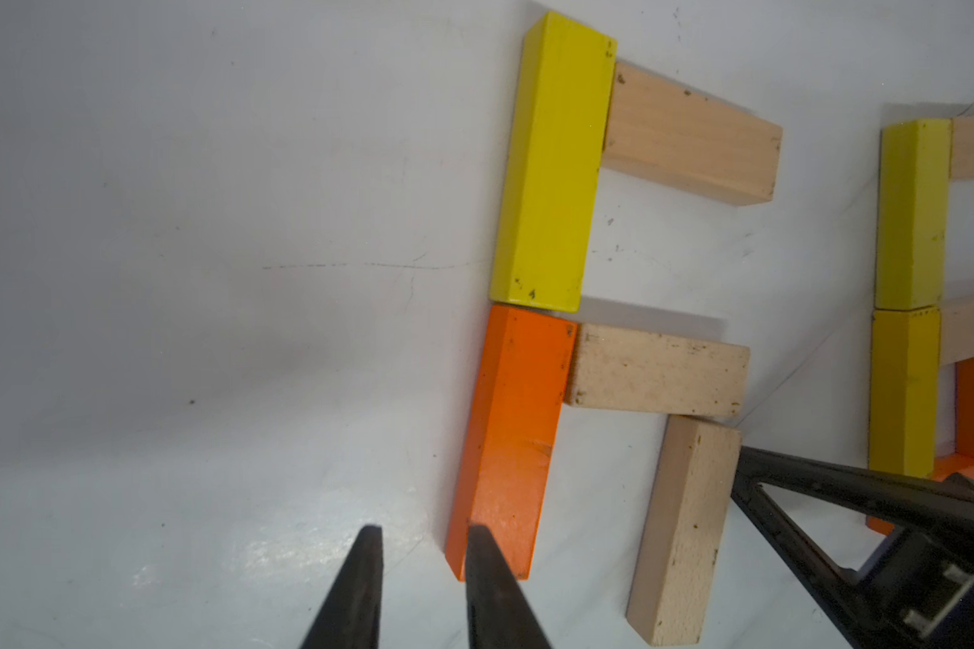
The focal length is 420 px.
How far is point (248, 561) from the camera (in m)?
0.13
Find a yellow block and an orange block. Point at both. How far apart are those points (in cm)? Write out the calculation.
Yellow block: at (566, 72), depth ≈ 13.7 cm
Orange block: at (528, 340), depth ≈ 14.2 cm
Offset across the image ≈ 8.3 cm
Depth offset = 14.2 − 13.7 = 0.5 cm
Straight-line distance = √(offset across the image² + depth offset²) = √(8.3² + 0.5²) = 8.3 cm
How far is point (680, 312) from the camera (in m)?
0.18
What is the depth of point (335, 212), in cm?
13.2
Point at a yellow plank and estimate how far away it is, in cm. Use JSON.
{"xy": [903, 332], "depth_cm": 21.5}
